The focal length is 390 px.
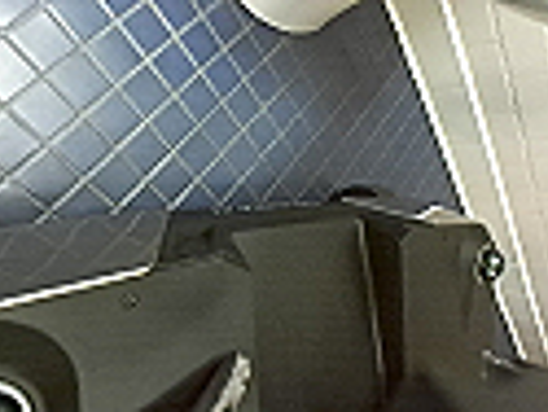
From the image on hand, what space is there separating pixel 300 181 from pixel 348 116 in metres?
0.164

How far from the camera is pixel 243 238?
0.343 m

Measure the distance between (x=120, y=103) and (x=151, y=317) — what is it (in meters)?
0.334

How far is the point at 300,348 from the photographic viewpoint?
0.368 meters

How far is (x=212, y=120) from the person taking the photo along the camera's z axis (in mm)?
567

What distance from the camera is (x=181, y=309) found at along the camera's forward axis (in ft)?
0.852

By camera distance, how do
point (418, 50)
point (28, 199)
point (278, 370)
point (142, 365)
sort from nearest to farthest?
point (142, 365), point (278, 370), point (28, 199), point (418, 50)

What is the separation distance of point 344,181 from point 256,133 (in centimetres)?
21.6

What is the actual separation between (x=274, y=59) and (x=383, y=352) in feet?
1.485

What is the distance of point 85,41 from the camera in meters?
0.466

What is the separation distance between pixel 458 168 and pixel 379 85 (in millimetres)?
295

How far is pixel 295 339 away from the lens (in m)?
0.366

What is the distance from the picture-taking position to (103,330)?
0.230m

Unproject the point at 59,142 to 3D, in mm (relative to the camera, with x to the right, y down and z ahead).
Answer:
(-243, -72, 459)

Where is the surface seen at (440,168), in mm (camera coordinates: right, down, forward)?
(407, -91, 942)

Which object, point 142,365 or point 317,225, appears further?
point 317,225

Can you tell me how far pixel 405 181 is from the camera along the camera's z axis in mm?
861

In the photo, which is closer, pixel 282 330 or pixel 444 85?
pixel 282 330

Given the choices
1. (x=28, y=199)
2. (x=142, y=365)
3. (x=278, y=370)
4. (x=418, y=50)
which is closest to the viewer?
(x=142, y=365)

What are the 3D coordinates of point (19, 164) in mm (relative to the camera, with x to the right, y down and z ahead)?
(-274, -45, 437)

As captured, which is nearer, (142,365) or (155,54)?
(142,365)

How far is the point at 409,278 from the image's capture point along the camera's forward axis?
409 mm

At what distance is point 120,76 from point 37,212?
0.187 metres
